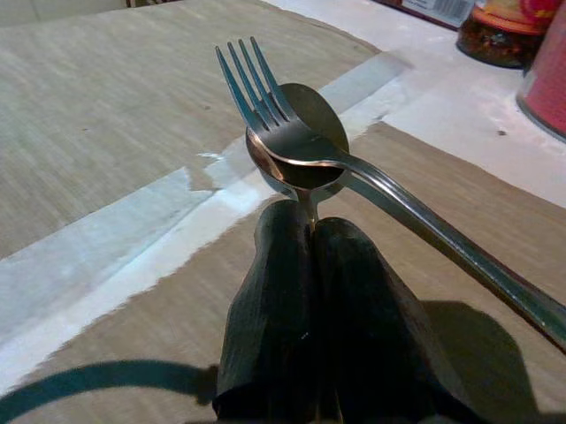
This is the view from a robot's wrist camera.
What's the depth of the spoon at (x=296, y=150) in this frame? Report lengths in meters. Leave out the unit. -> 0.130
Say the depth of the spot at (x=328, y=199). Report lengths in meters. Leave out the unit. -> 0.131
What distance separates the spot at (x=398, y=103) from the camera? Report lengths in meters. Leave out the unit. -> 0.193
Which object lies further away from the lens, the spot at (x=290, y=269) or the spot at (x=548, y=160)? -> spot at (x=548, y=160)
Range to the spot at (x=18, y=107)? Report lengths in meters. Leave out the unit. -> 0.145
